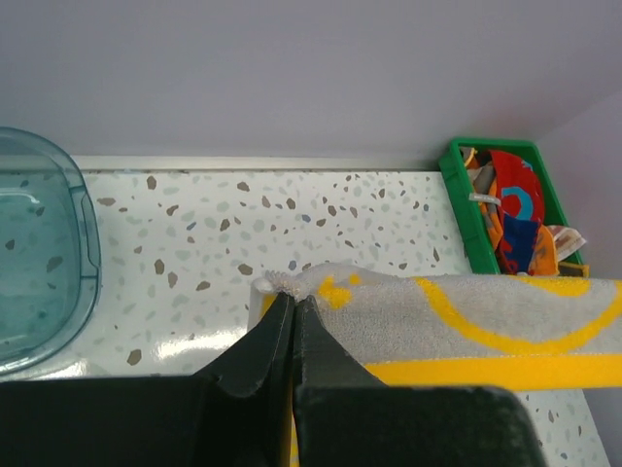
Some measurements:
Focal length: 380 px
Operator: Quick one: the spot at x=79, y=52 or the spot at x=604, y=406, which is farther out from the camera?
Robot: spot at x=604, y=406
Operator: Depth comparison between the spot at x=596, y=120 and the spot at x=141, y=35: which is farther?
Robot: spot at x=596, y=120
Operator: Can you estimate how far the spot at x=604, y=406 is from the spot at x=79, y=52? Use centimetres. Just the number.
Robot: 99
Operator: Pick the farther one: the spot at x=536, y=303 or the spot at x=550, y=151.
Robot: spot at x=550, y=151
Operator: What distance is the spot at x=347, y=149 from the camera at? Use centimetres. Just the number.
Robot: 66
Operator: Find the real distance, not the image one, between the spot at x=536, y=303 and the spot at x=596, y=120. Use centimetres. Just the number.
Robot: 73
